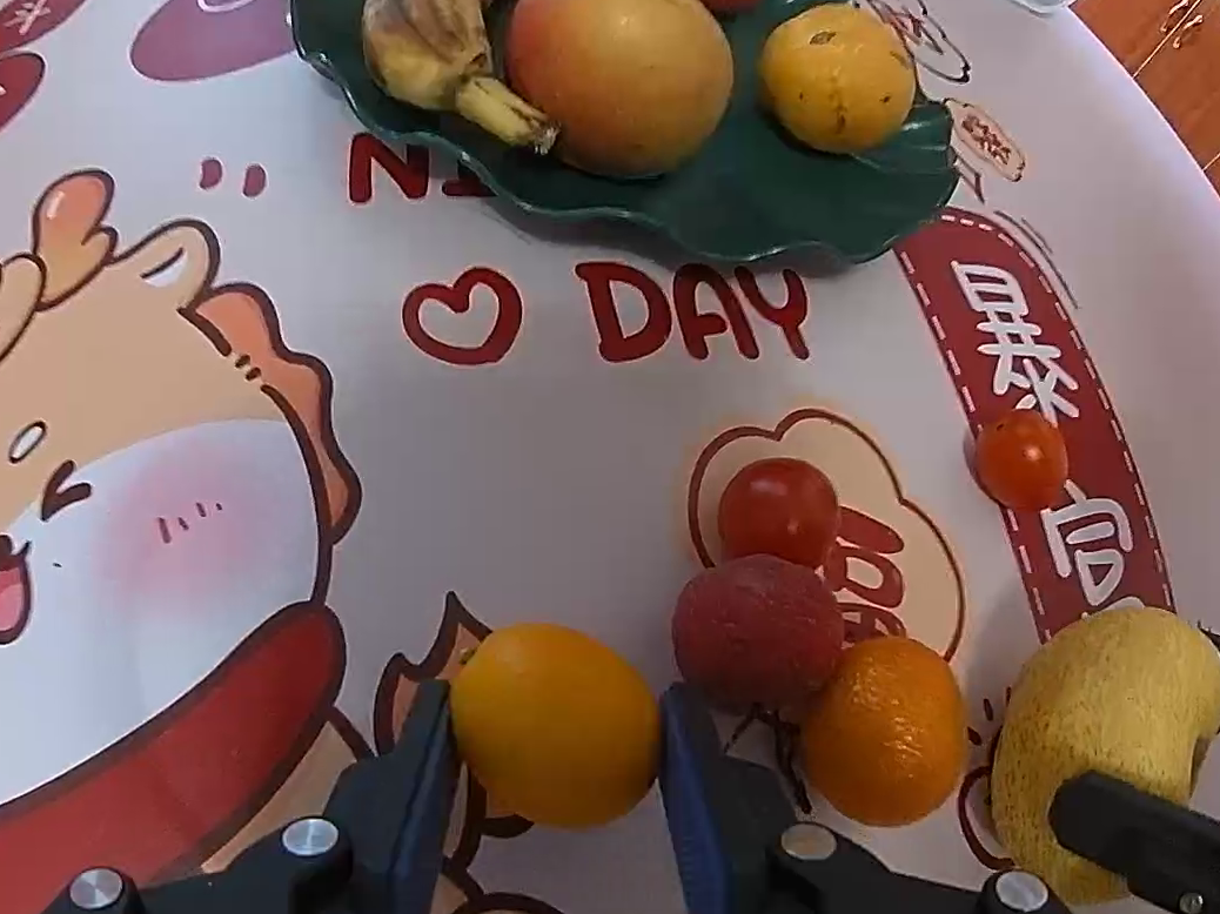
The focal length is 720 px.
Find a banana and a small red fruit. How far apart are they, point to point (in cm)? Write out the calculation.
Banana: at (423, 15), depth ~ 15.6 cm
Small red fruit: at (757, 630), depth ~ 12.5 cm
Gap in the image plane ~ 17.0 cm
Depth gap = 15.6 - 12.5 = 3.1 cm
Total distance = sqrt(gap in the image plane**2 + depth gap**2) = sqrt(17.0**2 + 3.1**2) = 17.3 cm
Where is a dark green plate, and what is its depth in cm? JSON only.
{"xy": [757, 195], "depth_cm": 19.8}
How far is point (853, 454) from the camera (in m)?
0.18
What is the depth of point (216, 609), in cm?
13.7
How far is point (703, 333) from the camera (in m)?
0.18
